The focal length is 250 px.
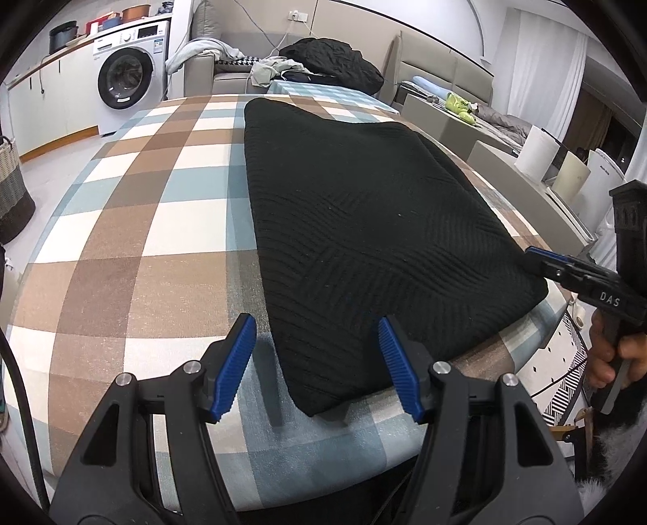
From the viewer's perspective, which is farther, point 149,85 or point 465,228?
point 149,85

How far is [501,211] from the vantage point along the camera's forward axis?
347 mm

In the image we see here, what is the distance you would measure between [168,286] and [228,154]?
0.609 feet

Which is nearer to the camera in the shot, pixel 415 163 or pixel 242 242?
pixel 242 242

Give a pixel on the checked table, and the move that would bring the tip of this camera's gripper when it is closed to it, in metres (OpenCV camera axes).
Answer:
(134, 225), offset (-0.147, -0.059, 0.030)

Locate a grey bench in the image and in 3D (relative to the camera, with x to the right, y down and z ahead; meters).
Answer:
(485, 133), at (0.712, -0.516, 0.784)

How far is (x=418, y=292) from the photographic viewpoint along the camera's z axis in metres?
0.143

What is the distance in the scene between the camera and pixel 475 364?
134 millimetres

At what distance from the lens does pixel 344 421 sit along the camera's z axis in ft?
0.336

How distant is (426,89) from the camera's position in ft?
7.299

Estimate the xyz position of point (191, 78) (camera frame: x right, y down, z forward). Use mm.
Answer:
(-826, -1169, 1174)

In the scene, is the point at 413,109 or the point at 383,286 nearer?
the point at 383,286

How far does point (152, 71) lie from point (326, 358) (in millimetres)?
2015

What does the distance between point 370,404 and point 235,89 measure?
1.818 metres

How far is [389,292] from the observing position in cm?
13.9

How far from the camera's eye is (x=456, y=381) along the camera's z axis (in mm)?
64

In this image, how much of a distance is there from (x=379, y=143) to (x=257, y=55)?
2178 mm

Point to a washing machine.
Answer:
[127,72]

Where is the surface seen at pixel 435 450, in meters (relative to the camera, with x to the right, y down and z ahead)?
(0.028, 0.047, 0.041)

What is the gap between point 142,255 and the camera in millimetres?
145

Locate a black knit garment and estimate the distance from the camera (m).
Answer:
(364, 225), 0.172 m
